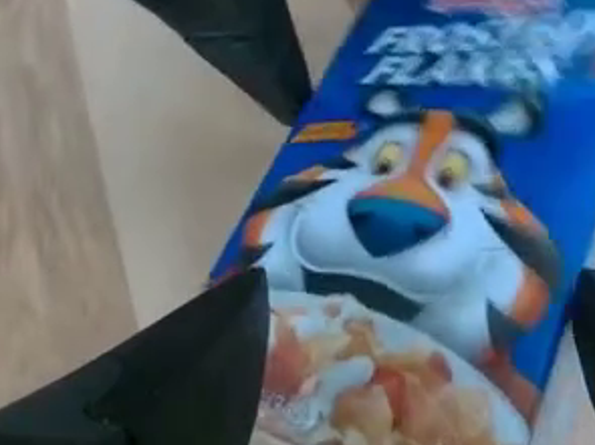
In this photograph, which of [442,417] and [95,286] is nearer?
[442,417]

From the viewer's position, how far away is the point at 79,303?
0.179 meters

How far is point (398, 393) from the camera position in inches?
4.11

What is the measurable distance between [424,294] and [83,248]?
10.9 cm

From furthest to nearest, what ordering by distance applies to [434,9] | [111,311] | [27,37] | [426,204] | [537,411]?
[27,37] → [111,311] → [434,9] → [426,204] → [537,411]

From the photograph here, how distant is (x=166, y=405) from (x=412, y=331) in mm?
52

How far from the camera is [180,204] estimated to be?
188 mm

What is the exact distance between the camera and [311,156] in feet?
0.463

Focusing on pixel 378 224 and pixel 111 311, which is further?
pixel 111 311

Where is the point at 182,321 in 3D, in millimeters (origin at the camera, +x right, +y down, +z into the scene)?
(-14, 12, 84)

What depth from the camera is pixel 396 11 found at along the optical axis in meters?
0.158

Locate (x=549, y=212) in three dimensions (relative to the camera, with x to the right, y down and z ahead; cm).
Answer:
(4.4, -0.2, 11.0)

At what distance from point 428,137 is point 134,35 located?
0.393 ft

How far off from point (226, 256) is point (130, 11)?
117mm

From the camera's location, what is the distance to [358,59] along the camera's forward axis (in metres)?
0.153

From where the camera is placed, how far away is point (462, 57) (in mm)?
140

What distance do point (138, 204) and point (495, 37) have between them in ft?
0.352

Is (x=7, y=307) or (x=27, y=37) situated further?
(x=27, y=37)

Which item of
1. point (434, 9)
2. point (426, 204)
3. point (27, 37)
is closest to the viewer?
point (426, 204)

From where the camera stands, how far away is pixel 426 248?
0.373 feet

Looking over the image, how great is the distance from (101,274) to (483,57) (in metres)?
0.114

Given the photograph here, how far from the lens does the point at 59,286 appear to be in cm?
18.1

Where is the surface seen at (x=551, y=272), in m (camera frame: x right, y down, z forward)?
(0.042, 0.008, 0.104)
